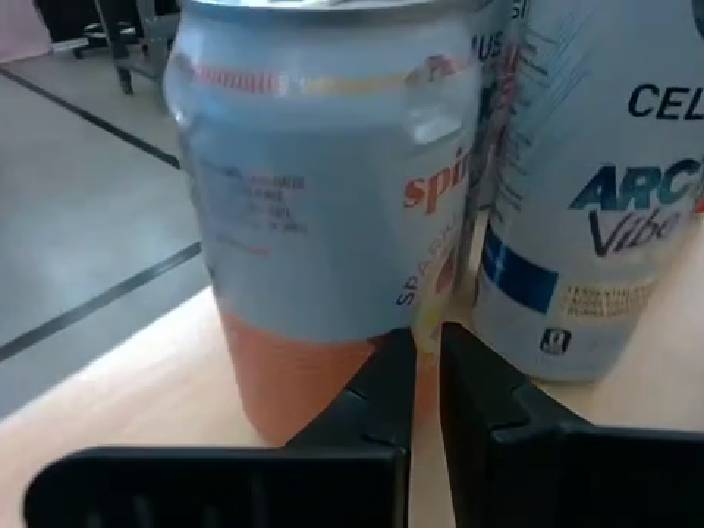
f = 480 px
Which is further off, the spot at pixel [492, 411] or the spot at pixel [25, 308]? the spot at pixel [25, 308]
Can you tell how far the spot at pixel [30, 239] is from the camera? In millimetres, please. 1983 mm
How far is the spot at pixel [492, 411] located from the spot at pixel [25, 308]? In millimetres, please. 1959 mm
